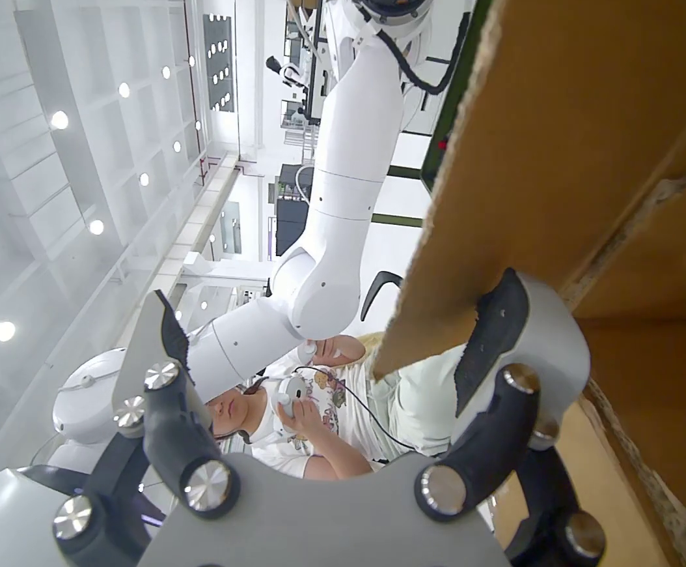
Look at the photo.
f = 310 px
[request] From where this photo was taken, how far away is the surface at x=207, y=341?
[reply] 39.1 centimeters
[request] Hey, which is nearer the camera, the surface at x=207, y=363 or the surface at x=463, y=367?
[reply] the surface at x=463, y=367
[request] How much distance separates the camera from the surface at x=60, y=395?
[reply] 33.0 centimeters
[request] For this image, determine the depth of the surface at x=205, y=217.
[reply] 638.8 centimeters
